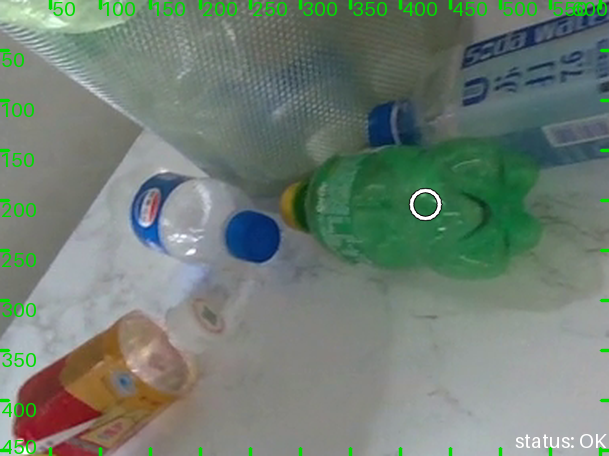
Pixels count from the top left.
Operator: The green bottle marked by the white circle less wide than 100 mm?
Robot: Yes
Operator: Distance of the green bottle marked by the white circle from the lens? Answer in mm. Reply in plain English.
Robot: Measured from the camera, the green bottle marked by the white circle is 264 mm away.
